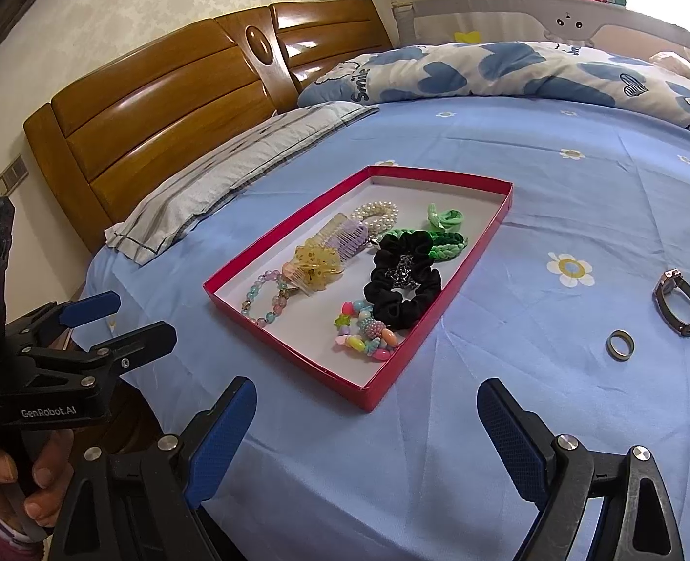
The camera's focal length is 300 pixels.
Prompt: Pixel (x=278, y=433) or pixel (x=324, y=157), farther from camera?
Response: Pixel (x=324, y=157)

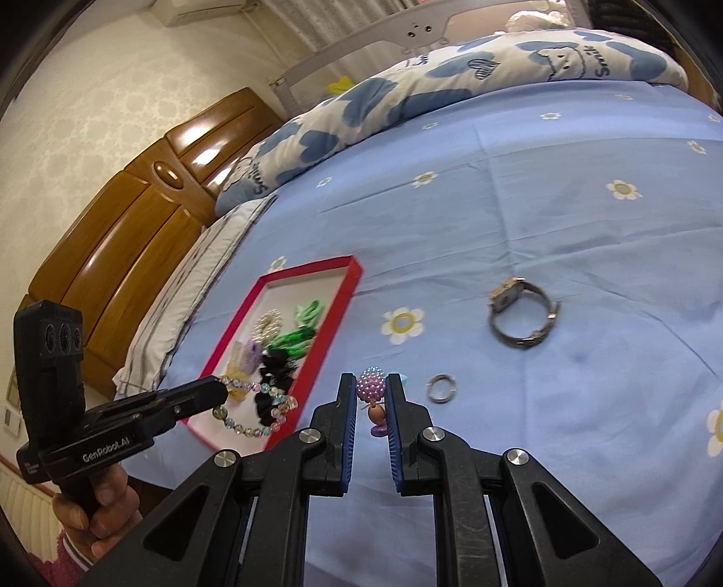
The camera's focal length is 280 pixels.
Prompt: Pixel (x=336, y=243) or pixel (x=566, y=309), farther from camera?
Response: Pixel (x=336, y=243)

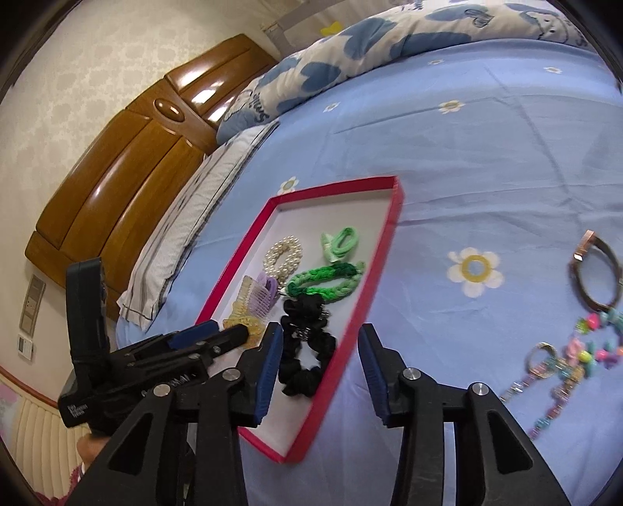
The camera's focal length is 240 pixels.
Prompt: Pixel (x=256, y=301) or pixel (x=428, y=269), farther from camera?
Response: Pixel (x=256, y=301)

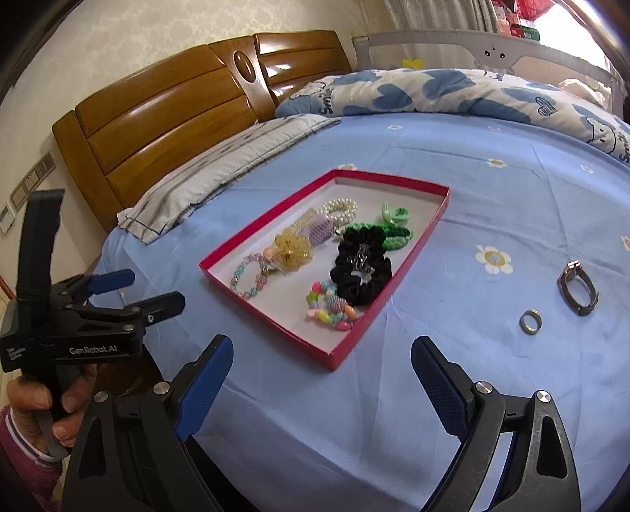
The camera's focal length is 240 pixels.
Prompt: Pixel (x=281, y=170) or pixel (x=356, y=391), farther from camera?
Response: Pixel (x=281, y=170)

